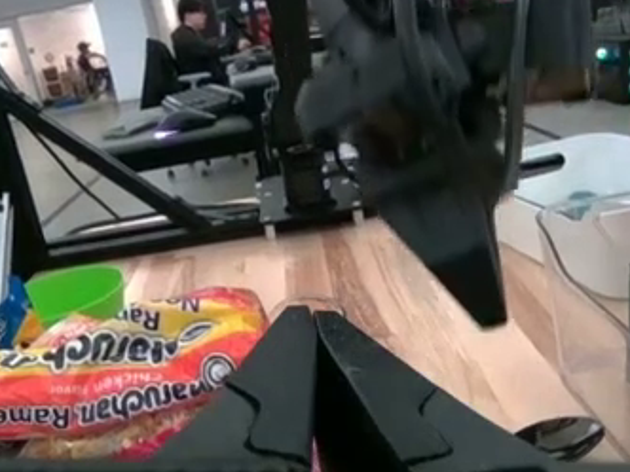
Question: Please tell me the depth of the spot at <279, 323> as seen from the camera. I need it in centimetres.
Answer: 9.6 centimetres

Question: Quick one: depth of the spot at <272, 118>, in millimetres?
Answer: 712 millimetres

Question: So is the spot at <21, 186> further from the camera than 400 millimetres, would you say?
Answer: Yes

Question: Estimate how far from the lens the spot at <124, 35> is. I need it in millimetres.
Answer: 4895 millimetres

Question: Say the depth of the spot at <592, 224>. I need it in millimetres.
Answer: 479 millimetres

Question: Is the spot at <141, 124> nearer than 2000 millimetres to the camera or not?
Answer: Yes

